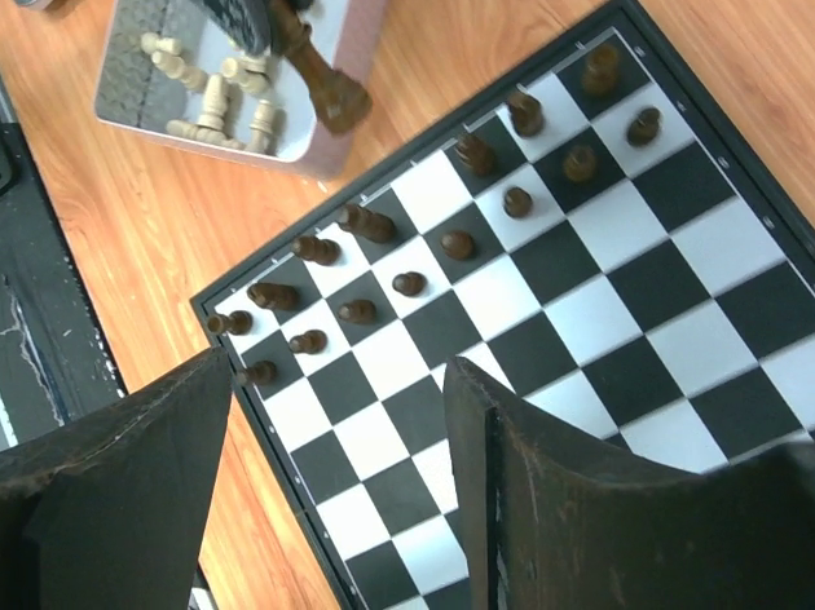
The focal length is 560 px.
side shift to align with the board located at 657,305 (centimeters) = right by 15.7
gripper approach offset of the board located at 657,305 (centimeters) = 9.3
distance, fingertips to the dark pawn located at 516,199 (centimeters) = 17.7
